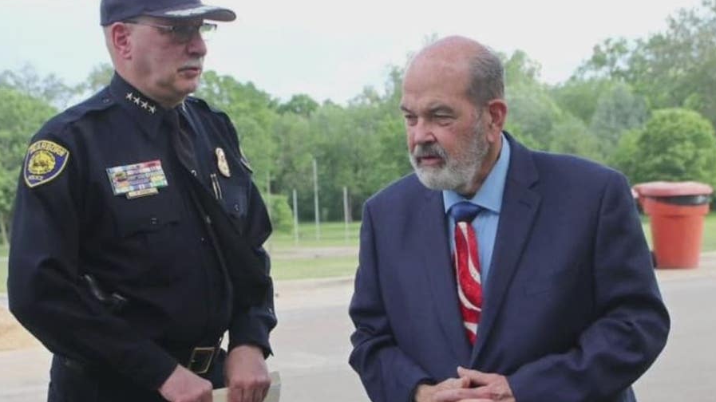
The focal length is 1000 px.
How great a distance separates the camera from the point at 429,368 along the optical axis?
284 cm

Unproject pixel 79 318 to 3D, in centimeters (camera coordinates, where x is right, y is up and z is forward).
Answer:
(-79, -34, 286)

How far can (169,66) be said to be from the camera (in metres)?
3.13

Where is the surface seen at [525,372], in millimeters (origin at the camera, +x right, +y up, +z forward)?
(447, -456, 2672)

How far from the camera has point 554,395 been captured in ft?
8.67

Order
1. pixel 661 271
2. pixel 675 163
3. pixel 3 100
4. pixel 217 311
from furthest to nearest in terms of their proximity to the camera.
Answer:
pixel 675 163 > pixel 3 100 > pixel 661 271 > pixel 217 311

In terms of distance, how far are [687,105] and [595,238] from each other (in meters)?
63.3

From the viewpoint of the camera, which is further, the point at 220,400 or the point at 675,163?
the point at 675,163

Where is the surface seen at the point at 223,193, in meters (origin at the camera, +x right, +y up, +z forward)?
(-0.44, 0.03, 3.32)

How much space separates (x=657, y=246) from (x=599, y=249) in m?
14.0

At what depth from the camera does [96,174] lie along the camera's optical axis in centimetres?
301

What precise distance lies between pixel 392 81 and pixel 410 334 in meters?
47.6

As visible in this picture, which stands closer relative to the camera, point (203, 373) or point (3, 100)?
point (203, 373)

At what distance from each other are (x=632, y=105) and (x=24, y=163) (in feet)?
208

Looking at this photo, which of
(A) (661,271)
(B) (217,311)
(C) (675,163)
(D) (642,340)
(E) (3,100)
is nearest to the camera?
(D) (642,340)

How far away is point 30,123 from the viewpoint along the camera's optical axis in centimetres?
3917

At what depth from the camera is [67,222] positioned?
2.90m

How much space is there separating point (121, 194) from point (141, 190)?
63 mm

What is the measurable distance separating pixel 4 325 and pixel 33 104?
102 ft

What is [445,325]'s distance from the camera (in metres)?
2.81

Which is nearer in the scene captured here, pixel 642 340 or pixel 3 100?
pixel 642 340

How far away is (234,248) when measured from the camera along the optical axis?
126 inches

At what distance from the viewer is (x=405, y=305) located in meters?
2.90
